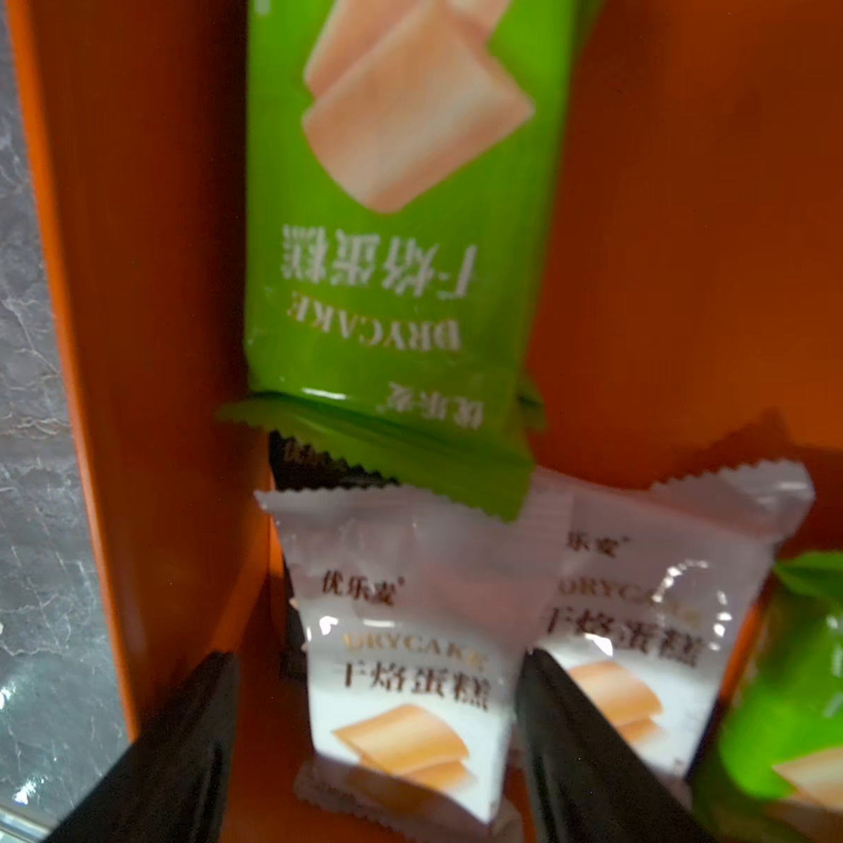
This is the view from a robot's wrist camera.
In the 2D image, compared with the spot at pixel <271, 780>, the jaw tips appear higher.
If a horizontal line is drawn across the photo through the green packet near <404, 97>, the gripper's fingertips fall below it.
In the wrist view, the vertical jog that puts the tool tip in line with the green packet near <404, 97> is 94 mm up.
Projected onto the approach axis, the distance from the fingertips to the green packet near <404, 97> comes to 8 mm.
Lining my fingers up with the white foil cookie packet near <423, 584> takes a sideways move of 9 mm right.
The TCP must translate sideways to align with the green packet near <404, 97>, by 4 mm right.
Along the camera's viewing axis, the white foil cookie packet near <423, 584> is 89 mm out.
